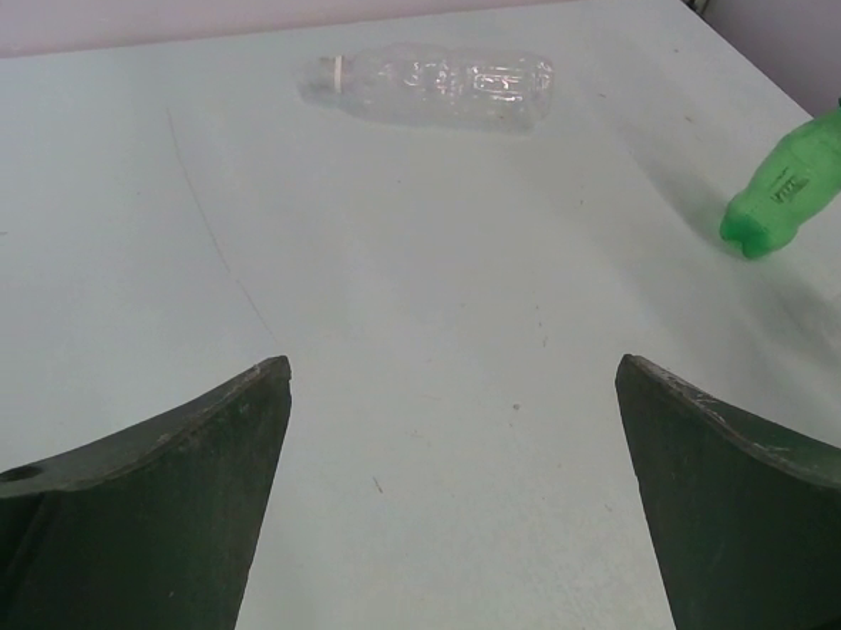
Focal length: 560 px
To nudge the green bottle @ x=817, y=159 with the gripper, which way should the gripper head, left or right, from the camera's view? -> right
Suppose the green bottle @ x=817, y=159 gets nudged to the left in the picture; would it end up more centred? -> yes
